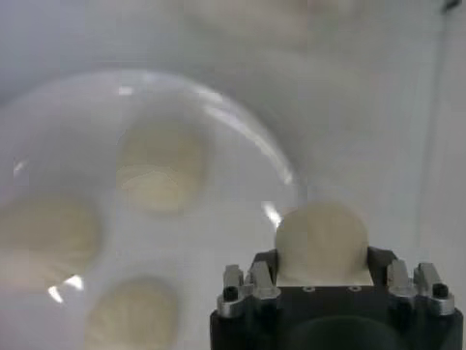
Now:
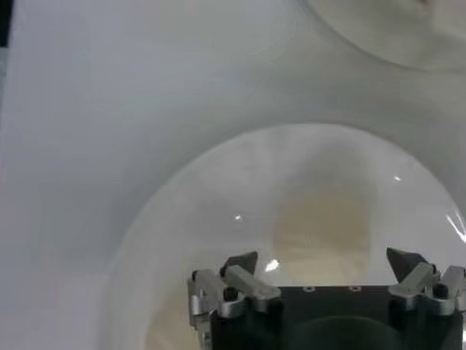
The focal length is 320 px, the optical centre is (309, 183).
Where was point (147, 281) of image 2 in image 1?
out of view
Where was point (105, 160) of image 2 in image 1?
out of view
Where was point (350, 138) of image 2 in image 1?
[186, 87]
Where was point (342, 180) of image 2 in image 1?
[182, 122]
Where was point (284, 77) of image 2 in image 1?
[135, 34]
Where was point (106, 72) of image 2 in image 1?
out of view
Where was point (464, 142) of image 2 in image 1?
[298, 105]
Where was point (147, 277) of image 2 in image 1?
out of view
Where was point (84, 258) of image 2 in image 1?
out of view
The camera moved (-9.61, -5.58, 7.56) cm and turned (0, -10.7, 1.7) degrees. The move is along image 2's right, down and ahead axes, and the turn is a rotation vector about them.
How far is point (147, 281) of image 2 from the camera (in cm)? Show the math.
Match in image 1: out of view, so can't triangulate
Depth ≈ 22.5 cm
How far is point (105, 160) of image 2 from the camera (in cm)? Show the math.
Match in image 1: out of view, so can't triangulate
Depth ≈ 23.3 cm
